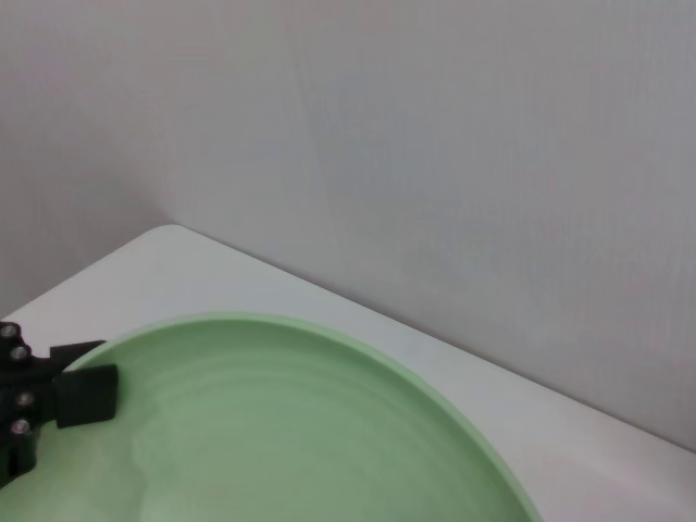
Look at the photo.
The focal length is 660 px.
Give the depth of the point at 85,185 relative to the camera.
80.5 cm

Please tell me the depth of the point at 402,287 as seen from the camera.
53.5 cm

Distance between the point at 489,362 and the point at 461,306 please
5.7 cm

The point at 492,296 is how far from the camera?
47.5 cm

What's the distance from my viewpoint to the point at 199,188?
63.9 cm

